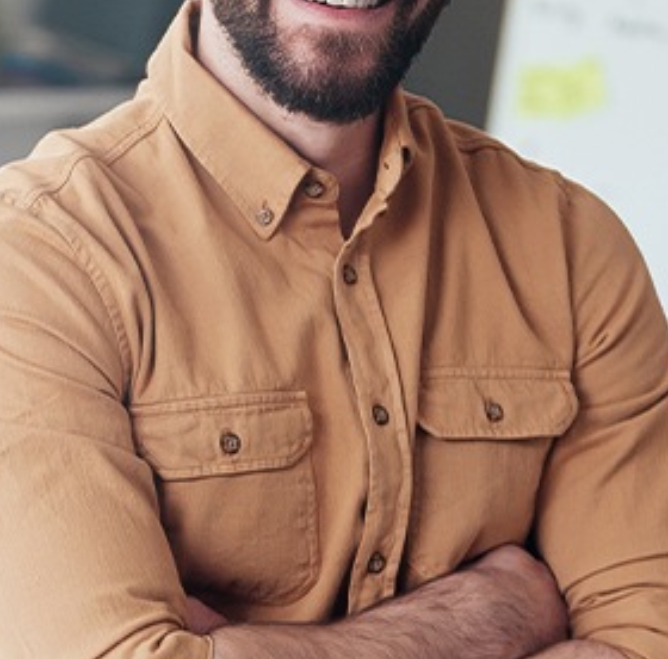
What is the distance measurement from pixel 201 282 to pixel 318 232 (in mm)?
108

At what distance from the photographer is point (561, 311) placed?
1.92m

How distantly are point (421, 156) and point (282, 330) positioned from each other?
8.0 inches

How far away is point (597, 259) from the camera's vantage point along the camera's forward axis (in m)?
1.94

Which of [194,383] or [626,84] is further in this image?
[626,84]

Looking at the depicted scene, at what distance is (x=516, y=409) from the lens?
1.86 m

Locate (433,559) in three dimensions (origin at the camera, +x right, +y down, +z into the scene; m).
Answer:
(0.07, 0.16, 1.83)

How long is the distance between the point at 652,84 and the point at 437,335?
7.73 feet

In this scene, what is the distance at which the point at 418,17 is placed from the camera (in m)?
1.84

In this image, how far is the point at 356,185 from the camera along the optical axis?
191 cm

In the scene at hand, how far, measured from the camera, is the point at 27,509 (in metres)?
1.66

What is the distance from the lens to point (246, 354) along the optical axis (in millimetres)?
1768

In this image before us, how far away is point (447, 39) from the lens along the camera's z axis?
5424 mm

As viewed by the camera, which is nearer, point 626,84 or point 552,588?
point 552,588

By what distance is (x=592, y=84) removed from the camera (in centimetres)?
421

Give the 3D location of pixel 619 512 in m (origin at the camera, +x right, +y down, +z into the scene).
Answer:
(0.20, 0.13, 1.88)

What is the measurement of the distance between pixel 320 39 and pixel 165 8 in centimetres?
358

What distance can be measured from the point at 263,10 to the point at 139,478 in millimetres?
342

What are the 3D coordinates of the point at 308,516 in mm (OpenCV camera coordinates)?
(-17, 124, 1785)

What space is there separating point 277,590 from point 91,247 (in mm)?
260
